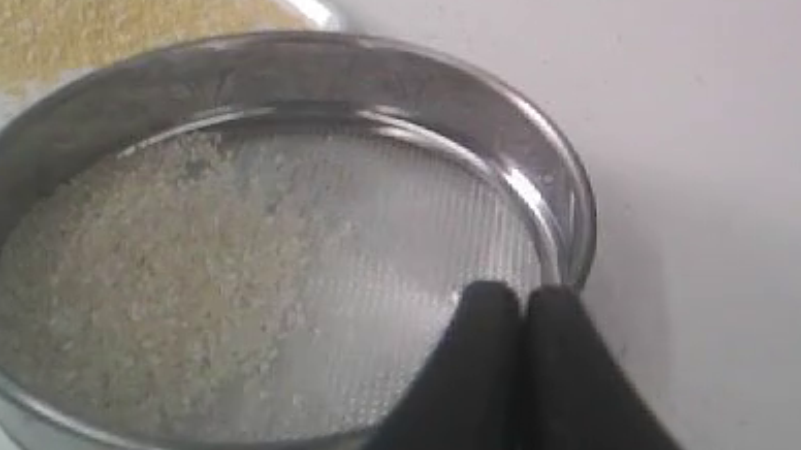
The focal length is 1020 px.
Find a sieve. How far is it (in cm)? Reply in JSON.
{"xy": [434, 184], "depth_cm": 42.7}
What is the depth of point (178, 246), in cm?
38.2
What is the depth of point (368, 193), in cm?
41.8
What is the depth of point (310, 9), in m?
0.52
